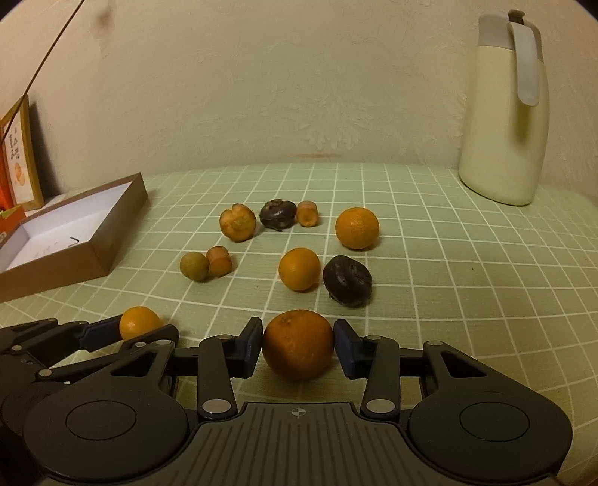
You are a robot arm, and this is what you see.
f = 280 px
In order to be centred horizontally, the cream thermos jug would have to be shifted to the left.
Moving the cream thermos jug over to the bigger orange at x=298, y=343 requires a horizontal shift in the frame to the left.
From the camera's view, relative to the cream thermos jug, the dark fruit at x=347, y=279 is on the left.
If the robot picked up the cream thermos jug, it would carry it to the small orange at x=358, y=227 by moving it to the left in the frame.
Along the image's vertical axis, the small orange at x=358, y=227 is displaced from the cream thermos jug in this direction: down.
